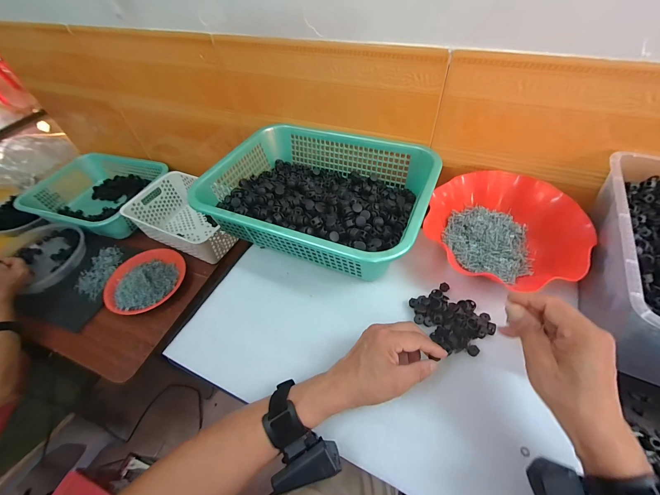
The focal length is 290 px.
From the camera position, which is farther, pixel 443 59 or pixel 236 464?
pixel 443 59

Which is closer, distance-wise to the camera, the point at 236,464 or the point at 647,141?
the point at 236,464

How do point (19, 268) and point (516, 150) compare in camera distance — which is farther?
point (19, 268)

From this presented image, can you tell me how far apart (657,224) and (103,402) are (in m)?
1.387

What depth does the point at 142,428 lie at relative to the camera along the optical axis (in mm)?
1042

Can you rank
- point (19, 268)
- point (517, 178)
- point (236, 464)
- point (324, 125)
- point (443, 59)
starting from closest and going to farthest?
1. point (236, 464)
2. point (443, 59)
3. point (517, 178)
4. point (324, 125)
5. point (19, 268)

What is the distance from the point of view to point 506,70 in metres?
0.417

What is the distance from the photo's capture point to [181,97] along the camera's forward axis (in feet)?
3.151

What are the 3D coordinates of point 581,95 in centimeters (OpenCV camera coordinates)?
(35.2, -21.3, 40.4)

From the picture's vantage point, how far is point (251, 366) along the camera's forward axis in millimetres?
422

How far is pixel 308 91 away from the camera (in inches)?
23.24

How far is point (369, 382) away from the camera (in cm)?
31.8

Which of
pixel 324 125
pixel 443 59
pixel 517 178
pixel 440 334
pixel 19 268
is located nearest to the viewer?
pixel 440 334

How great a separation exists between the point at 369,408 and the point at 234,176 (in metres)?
0.476

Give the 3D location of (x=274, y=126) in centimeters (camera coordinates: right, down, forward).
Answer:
(-11.8, -25.9, 61.8)

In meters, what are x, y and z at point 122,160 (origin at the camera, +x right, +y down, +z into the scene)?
(-0.766, -0.320, 1.061)

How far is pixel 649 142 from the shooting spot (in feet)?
1.343

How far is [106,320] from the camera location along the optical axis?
707 millimetres

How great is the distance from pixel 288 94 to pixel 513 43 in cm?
41.5

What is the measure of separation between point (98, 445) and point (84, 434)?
0.082m

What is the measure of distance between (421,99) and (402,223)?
231 millimetres

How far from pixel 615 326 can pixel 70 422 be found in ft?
4.184

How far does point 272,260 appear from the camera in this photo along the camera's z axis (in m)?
0.509
